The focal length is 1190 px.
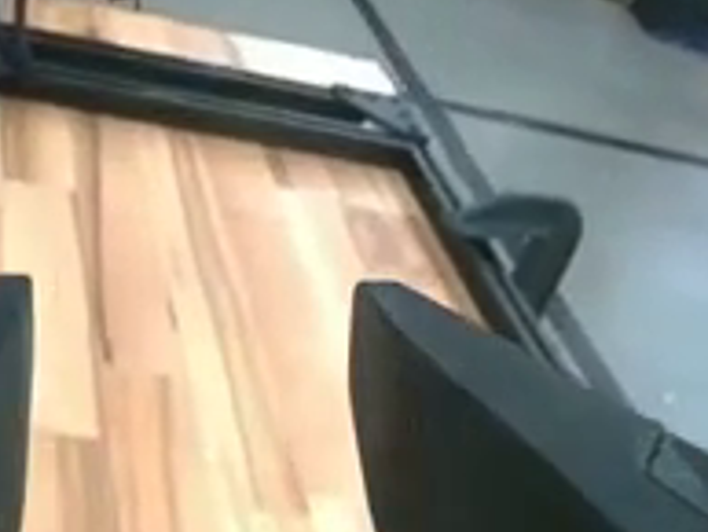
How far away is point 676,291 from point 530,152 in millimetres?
585

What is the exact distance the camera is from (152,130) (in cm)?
80.1

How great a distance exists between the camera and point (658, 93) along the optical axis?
157.70 inches

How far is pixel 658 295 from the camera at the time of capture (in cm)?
286.4

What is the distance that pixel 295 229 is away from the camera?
0.761 meters

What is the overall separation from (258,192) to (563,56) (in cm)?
337.6

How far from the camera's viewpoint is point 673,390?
8.340ft

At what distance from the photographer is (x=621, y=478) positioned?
7.5cm

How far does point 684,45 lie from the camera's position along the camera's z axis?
15.007ft

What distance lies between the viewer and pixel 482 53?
12.431 feet

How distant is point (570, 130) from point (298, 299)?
114.22 inches

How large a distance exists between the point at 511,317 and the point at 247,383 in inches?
7.42

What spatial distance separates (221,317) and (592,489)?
0.591 m

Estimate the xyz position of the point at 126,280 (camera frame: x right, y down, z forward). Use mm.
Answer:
(-125, 8, 648)

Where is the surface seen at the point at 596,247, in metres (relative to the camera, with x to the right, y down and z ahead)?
(0.538, -0.053, 2.944)

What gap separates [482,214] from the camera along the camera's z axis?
0.810m

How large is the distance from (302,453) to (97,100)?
1.043 ft

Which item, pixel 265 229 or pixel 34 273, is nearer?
pixel 34 273

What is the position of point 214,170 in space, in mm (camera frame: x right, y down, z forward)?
(-93, -63, 785)
